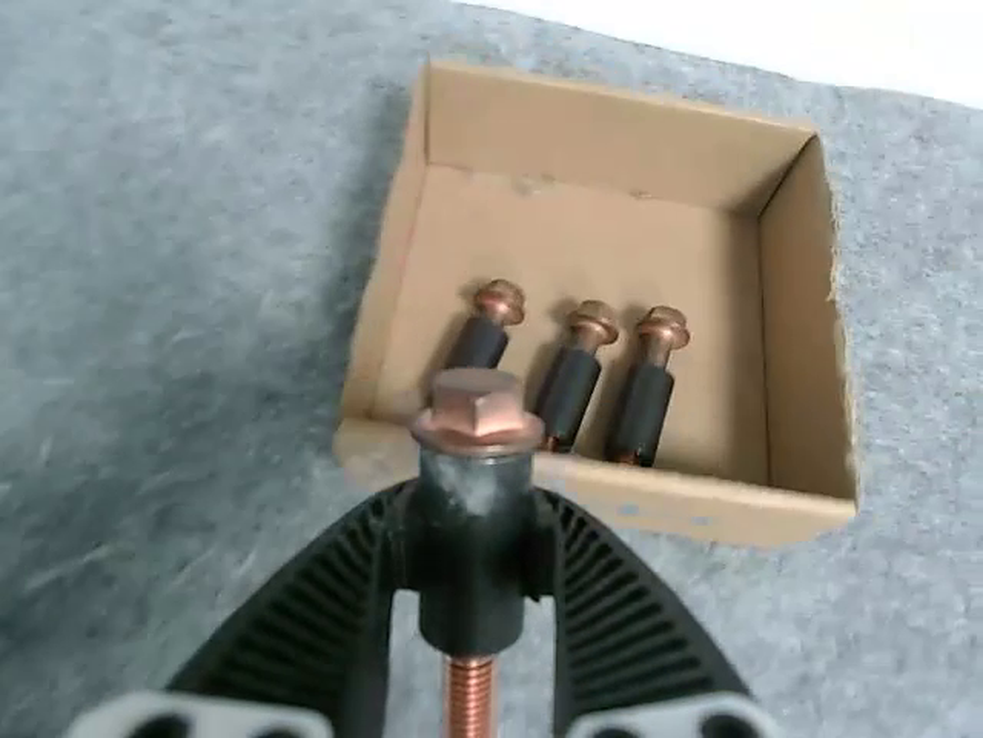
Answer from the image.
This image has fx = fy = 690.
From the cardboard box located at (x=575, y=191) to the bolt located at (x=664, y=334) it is 3.3 in.
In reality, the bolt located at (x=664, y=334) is 0.8 in wide.
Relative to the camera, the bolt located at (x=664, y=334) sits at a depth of 10.1 in.
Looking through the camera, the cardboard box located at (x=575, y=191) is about 11.9 in away.
